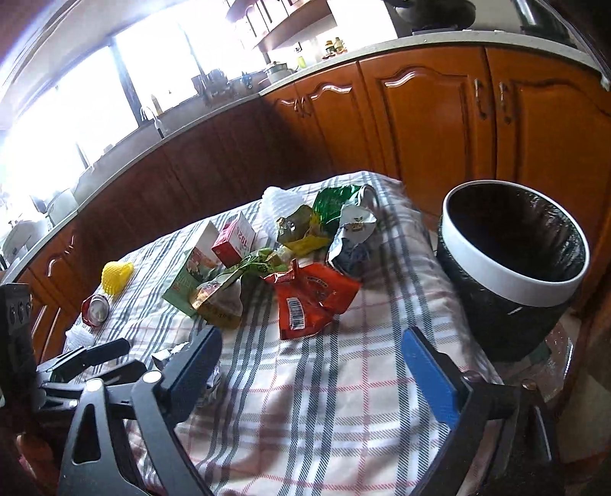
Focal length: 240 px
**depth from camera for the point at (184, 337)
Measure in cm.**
25.3 centimetres

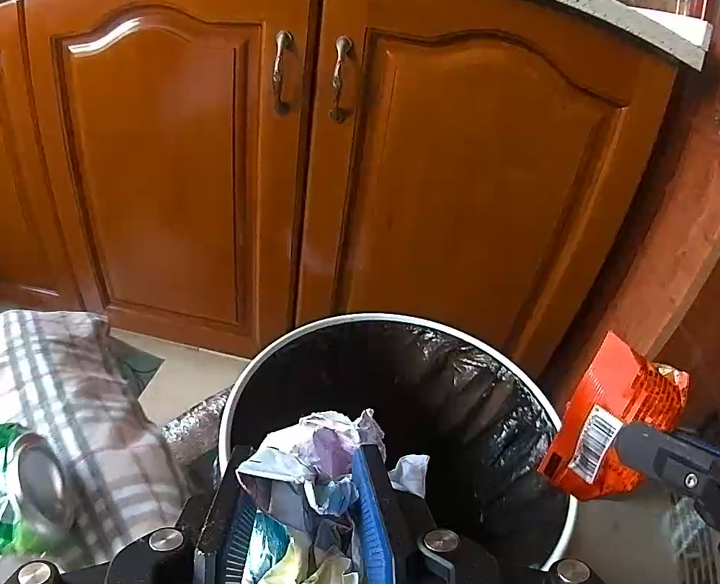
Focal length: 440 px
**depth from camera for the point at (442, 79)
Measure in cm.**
49.0 centimetres

